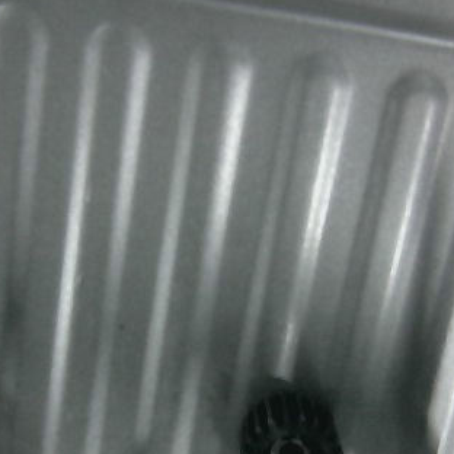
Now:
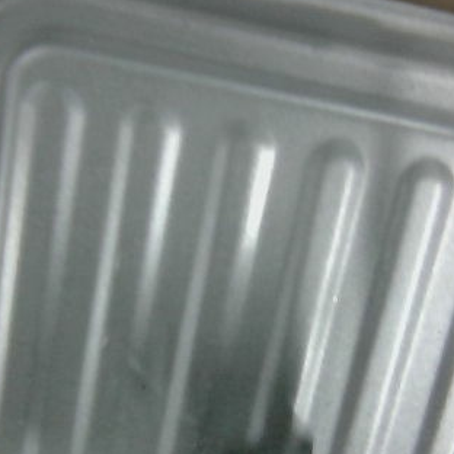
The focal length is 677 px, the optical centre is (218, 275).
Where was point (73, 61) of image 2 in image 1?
out of view
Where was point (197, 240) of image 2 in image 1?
[171, 168]
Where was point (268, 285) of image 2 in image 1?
[249, 215]
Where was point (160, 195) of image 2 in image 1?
[131, 120]
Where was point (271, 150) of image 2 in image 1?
[247, 68]
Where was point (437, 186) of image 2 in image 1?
[427, 101]
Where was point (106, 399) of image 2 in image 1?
[85, 341]
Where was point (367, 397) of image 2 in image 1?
[361, 334]
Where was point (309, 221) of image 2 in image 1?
[290, 144]
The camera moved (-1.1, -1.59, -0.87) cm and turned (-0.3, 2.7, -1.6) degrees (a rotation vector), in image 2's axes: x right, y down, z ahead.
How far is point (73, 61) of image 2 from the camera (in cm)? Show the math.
Match in image 1: out of view, so can't triangulate
Estimated depth ≈ 14.0 cm
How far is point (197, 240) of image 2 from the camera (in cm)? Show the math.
Match in image 1: (171, 168)
Lens distortion: small
Without the rotation = (171, 168) rotated by (0.3, -2.7, 1.6) degrees = (142, 162)
Parallax in y = 162 - 240 = -78 px
Pixels from centre = 162 - 275 = -113 px
Depth = (focal length * move down - pixels from centre * move ahead) / parallax = (677 * (-1.59) - (-113) * (-0.87)) / (-78) = (-1076.43 - 98.31) / (-78) = -1174.74 / (-78) = 15.1 cm
